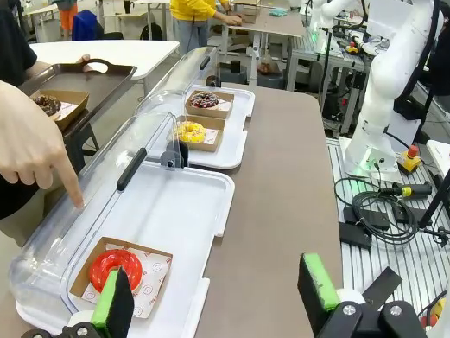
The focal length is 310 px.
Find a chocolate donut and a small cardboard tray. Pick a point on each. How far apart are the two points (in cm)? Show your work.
Chocolate donut: pixel (202, 100), depth ≈ 96.3 cm
Small cardboard tray: pixel (214, 124), depth ≈ 88.8 cm
Offset in the image plane ≈ 9.3 cm
Depth offset = 96.3 - 88.8 = 7.5 cm
Distance = sqrt(offset in the image plane^2 + depth offset^2) = sqrt(9.3^2 + 7.5^2) = 11.9 cm
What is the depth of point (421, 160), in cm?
97.0
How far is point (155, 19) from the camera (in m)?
3.606
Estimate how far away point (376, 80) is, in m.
0.782
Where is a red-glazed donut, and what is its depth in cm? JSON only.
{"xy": [98, 271], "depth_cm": 50.8}
